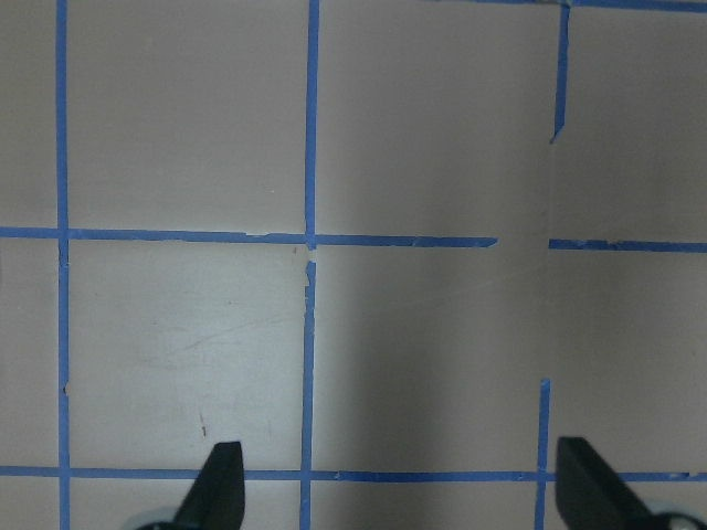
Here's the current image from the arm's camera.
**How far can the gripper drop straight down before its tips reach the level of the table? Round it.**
35 centimetres

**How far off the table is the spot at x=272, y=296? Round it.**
0 centimetres

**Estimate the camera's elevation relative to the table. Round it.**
51 centimetres

